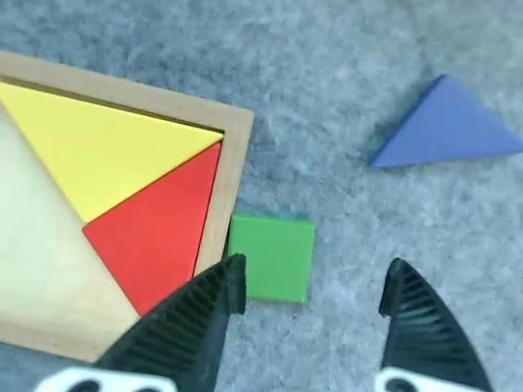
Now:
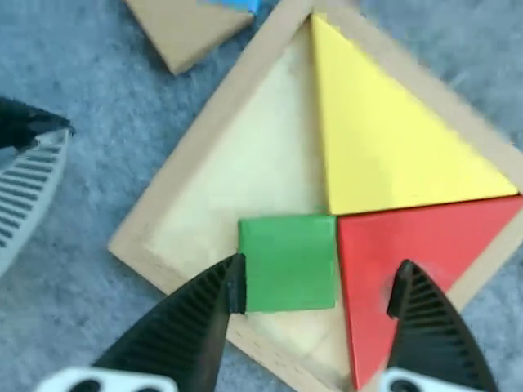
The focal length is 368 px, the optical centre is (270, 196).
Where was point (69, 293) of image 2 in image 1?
out of view
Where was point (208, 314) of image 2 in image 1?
on the gripper
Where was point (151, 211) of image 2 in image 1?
out of view
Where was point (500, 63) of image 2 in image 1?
[161, 22]
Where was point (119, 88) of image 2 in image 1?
out of view
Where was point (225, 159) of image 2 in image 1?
out of view
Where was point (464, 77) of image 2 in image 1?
[138, 47]
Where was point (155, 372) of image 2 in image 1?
on the gripper
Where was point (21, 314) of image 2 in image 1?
out of view
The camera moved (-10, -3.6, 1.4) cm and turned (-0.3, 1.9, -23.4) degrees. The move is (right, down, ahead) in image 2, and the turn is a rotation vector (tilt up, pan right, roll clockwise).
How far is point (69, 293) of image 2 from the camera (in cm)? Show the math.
Same point in image 1: out of view, so can't triangulate
Depth by eye ≈ 14.9 cm
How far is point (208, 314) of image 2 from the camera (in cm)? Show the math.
Same point in image 1: it moves with the camera, so can't triangulate
Depth by eye ≈ 9.6 cm
